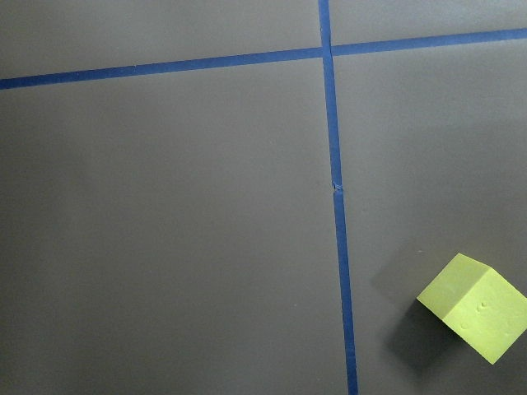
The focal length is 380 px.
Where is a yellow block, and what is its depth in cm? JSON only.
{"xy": [474, 300], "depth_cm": 32.2}
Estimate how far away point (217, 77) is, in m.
0.38
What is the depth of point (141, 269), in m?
0.39
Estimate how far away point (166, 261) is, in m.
0.39
